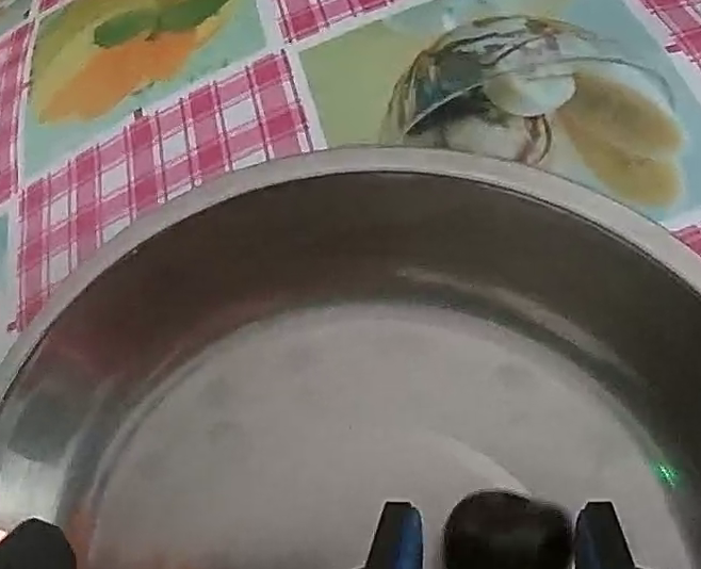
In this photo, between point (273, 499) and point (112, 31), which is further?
point (112, 31)

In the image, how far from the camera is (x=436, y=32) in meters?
0.216

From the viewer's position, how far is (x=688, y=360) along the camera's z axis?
129mm

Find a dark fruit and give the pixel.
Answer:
[504,553]

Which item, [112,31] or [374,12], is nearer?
[374,12]

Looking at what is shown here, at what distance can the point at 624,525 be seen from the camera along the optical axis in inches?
5.25

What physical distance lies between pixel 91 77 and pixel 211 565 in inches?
8.14

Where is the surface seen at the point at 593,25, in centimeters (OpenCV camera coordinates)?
(7.8, -9.1, 20.0)

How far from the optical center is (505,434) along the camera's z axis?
152 millimetres

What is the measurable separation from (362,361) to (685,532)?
9.2 cm

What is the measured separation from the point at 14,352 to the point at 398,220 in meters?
0.114

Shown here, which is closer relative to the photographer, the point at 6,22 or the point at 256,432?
the point at 256,432

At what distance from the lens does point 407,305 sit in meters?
0.171

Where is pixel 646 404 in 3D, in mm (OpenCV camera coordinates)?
(69, 28, 140)

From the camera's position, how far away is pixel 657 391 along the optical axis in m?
0.138

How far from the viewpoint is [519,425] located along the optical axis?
15.2 cm

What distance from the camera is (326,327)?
17.6 cm

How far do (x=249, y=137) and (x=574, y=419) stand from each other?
14.0 cm
